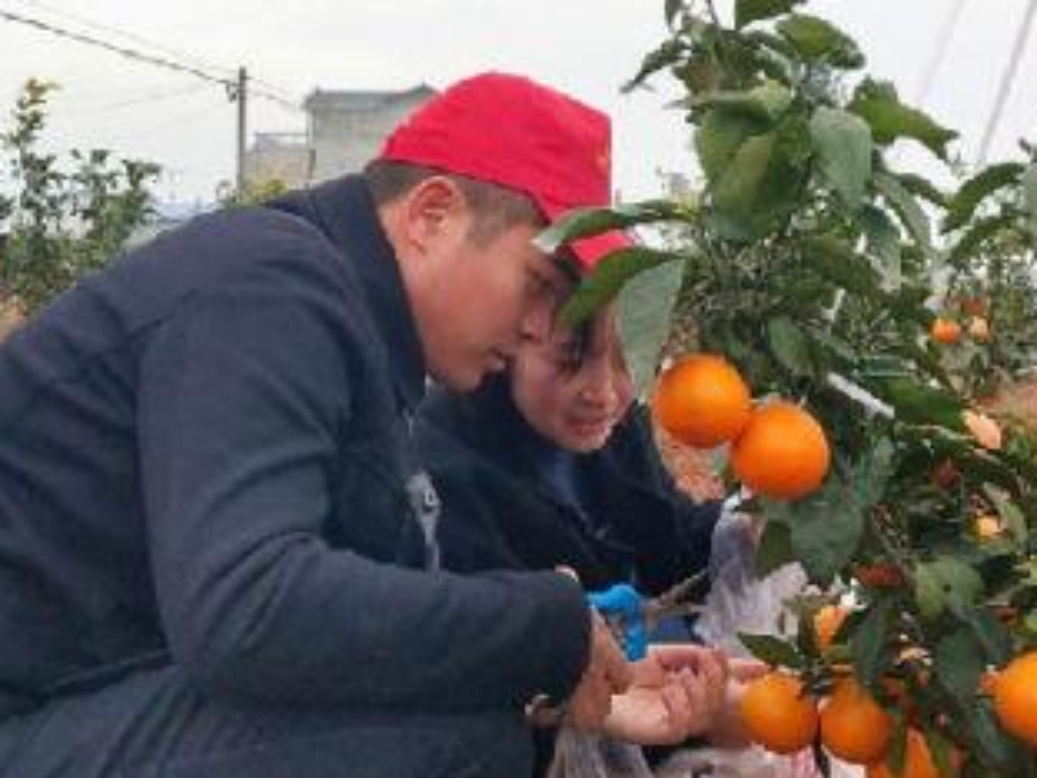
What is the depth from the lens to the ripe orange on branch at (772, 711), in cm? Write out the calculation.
Edges: (778, 668), (778, 753)
Physical span across the view ~ 8.0 cm
Span in pixels = 753 - 668 = 85 px
Focal length ~ 1970 px
Distance from the camera = focal length * physical span / span in pixels = 1970 * 8.0 / 85 = 185.4 cm
